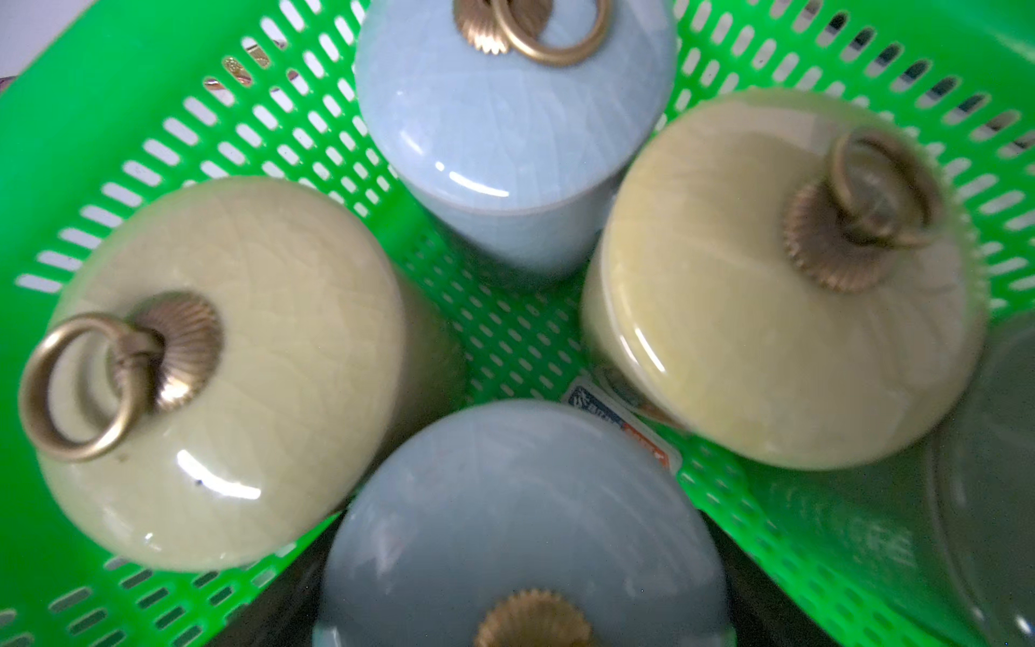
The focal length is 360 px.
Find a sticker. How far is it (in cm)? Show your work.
Location: (584, 396)
Edges: (569, 387), (681, 460)
Size in the image = √((681 - 569)² + (460 - 387)²) = 134 px
Physical size ≈ 5.5 cm
Distance from the camera = focal length · physical size / size in the image = 360 · 5.5 / 134 = 14.8 cm
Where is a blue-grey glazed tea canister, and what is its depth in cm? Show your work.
Location: (519, 527)
Edges: (343, 523), (703, 523)
Size in the image = 703 - 343 = 360 px
Physical size ≈ 7.1 cm
Distance from the camera = focal length · physical size / size in the image = 360 · 7.1 / 360 = 7.1 cm
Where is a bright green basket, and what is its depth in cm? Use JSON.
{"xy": [116, 126], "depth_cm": 8.9}
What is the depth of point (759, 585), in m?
0.064
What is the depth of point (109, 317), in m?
0.065
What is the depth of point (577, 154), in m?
0.081
